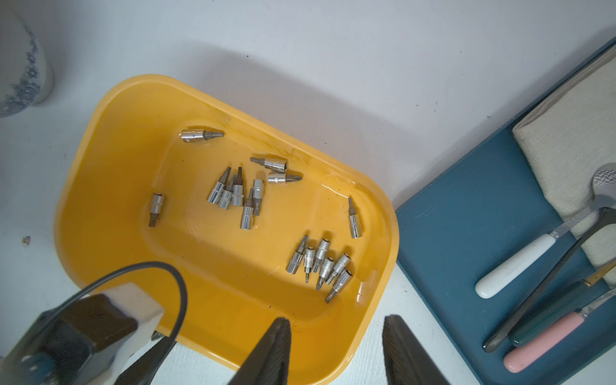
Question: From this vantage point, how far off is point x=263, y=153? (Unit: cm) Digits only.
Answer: 22.0

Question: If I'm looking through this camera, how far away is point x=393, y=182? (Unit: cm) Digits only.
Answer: 22.2

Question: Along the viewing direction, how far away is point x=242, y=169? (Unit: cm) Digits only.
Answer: 22.1

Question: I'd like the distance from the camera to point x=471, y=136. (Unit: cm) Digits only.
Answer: 22.0

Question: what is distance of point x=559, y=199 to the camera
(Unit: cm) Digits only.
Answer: 20.5

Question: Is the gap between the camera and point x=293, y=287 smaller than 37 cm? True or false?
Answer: True.

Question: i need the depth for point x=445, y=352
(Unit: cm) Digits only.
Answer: 22.5

